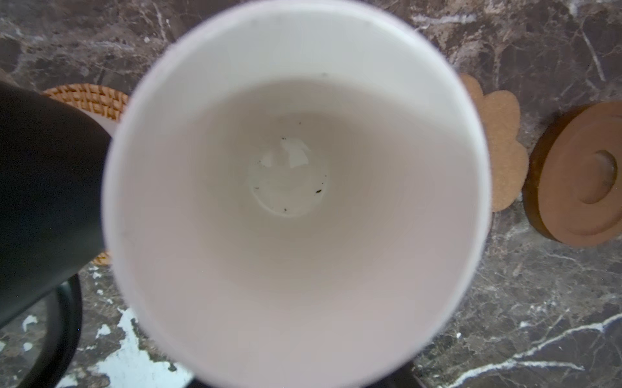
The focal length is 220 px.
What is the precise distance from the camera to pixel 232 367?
2.02 inches

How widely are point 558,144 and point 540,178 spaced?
0.026 metres

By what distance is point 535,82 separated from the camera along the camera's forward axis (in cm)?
16.4

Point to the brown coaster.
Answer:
(578, 181)

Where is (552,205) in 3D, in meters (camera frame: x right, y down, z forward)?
(0.199, 0.009, 0.172)

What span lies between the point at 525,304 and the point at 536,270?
31mm

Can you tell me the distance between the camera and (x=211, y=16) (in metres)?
0.133

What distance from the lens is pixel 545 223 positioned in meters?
0.174

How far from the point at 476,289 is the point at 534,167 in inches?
4.11

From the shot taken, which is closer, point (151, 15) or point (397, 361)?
point (397, 361)

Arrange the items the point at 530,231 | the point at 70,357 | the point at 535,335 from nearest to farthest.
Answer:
the point at 70,357, the point at 530,231, the point at 535,335

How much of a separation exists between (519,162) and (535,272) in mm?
101

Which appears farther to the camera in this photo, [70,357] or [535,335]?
[535,335]

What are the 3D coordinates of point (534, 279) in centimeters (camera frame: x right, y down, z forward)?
(20.9, 7.2, 19.5)

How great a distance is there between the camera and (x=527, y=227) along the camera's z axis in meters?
0.185

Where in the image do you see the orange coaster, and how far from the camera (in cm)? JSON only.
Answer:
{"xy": [87, 97], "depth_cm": 13.0}

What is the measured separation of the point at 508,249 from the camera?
187 millimetres

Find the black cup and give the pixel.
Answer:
(44, 202)

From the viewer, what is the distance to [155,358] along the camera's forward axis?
0.168m

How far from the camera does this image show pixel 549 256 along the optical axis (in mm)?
193
